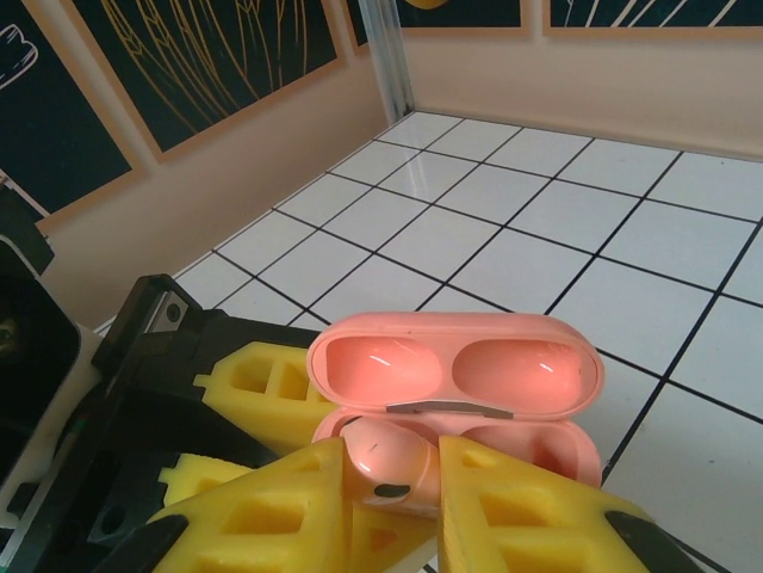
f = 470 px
the lid near (522, 367) end-to-end length: 2 inches
the salmon-pink earbud near (396, 462) distance from viewpoint: 3 inches
the lid near (522, 367) camera range: 4 inches
